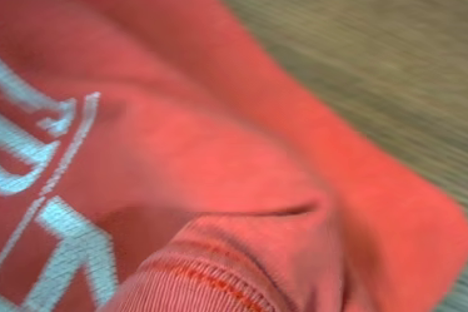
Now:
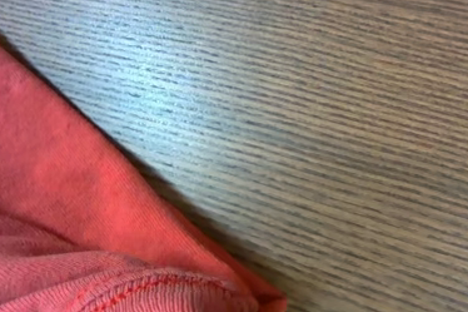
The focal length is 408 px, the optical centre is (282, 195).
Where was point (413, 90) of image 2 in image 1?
out of view
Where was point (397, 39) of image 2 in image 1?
out of view
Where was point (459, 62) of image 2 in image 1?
out of view
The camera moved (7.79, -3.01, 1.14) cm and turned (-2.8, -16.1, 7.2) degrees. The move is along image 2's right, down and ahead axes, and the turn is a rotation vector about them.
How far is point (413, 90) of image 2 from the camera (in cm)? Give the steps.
Match in image 1: out of view, so can't triangulate
Estimated depth ≈ 11.9 cm
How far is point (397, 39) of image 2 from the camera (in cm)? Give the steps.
Match in image 1: out of view, so can't triangulate
Estimated depth ≈ 12.0 cm
